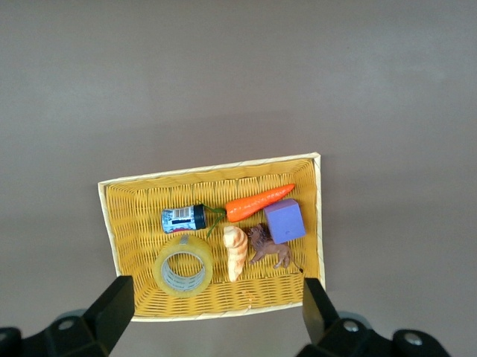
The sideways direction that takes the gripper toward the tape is left.
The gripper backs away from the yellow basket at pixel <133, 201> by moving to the right.
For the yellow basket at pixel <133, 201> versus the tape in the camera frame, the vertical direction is up.
